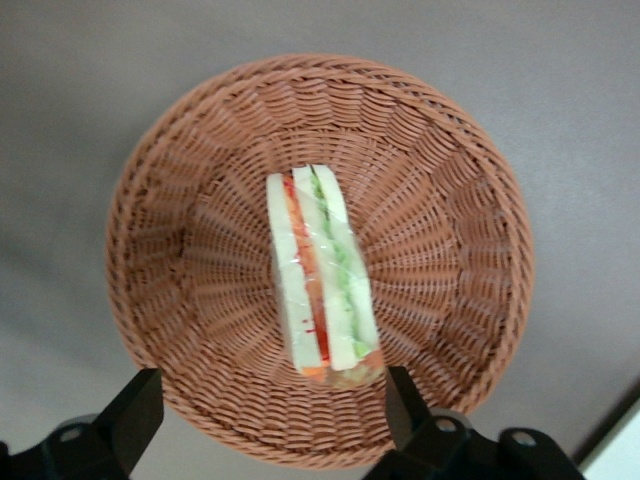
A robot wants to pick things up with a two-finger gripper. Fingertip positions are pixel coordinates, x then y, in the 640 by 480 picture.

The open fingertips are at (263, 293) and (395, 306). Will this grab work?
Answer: Yes

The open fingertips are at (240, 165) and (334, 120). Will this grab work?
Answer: No

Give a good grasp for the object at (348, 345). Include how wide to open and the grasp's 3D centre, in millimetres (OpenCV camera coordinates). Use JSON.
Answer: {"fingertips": [[250, 291], [404, 273]], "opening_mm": 87, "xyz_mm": [2, 21, 216]}

